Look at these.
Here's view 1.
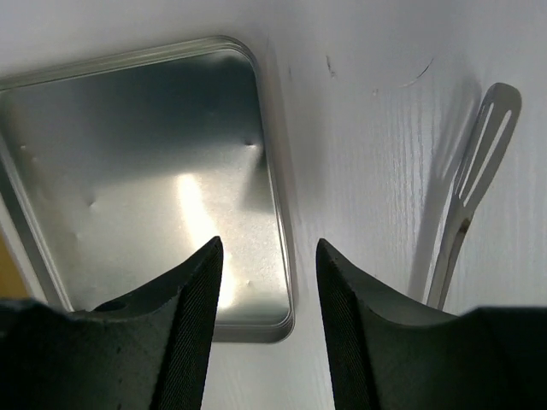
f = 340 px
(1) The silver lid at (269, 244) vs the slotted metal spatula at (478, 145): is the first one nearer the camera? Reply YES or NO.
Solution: NO.
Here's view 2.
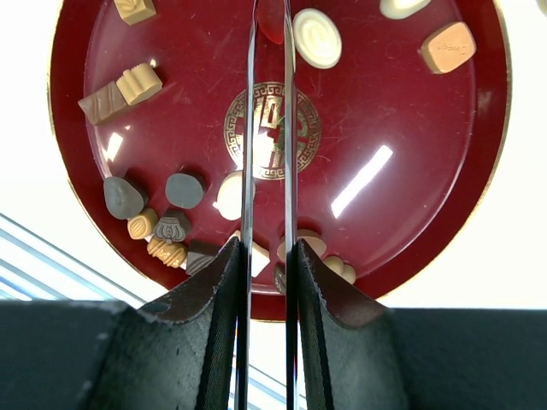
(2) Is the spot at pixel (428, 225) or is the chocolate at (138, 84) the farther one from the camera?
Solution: spot at pixel (428, 225)
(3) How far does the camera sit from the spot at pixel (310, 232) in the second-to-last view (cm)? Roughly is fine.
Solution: 20
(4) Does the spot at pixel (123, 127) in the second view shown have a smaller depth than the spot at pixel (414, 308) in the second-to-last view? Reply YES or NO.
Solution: NO.
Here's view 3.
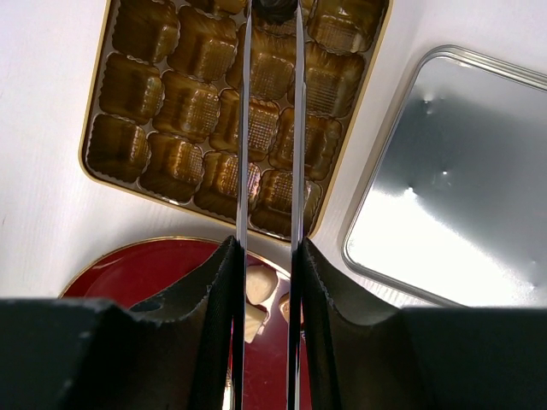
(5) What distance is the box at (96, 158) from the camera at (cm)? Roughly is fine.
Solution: 25
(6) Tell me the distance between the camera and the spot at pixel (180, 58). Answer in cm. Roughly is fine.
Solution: 24
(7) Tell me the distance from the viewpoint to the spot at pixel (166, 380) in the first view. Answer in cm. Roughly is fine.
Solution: 7
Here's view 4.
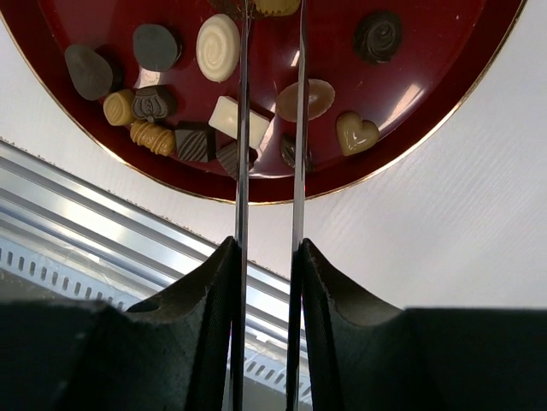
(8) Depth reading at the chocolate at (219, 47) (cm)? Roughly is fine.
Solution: 20
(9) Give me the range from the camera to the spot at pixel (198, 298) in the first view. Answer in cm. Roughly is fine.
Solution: 10
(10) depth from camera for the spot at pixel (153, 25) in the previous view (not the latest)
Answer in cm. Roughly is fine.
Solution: 24
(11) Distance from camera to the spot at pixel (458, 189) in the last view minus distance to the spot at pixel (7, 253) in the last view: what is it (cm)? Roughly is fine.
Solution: -7
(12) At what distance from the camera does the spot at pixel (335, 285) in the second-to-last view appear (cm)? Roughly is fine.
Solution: 9
